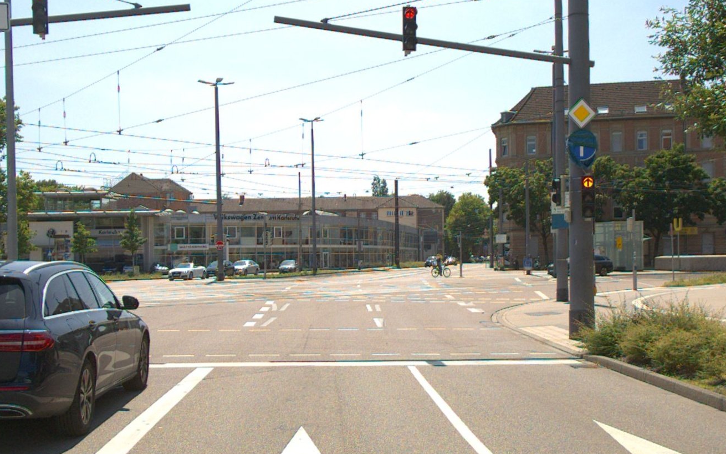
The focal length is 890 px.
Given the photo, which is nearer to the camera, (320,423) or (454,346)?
(320,423)

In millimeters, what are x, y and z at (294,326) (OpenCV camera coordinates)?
(-1722, 2352, 22218)

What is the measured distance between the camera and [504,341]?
1827cm

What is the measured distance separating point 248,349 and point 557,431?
8.59m

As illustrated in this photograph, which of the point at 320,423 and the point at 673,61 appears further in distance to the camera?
the point at 673,61

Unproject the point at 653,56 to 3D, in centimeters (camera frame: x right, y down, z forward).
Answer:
(346, -193, 1077)

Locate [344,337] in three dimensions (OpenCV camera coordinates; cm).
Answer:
(-39, 222, 1890)

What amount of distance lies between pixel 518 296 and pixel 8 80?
21.1 m

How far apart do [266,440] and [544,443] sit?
7.93 ft

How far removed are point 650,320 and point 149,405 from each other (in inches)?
345

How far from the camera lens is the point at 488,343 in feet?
57.4

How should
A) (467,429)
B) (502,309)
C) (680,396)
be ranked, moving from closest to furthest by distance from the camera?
(467,429) → (680,396) → (502,309)

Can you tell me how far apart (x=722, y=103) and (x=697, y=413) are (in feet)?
10.4

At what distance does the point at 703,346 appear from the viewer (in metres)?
12.0

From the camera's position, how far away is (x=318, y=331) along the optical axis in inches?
808

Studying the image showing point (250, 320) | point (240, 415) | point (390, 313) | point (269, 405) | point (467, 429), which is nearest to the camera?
point (467, 429)

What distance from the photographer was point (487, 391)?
431 inches

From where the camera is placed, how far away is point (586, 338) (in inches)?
592

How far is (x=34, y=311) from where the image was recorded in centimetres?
698

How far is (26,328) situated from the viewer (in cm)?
692

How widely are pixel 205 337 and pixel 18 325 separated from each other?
468 inches

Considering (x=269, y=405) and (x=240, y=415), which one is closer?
(x=240, y=415)

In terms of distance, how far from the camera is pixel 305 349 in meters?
16.1
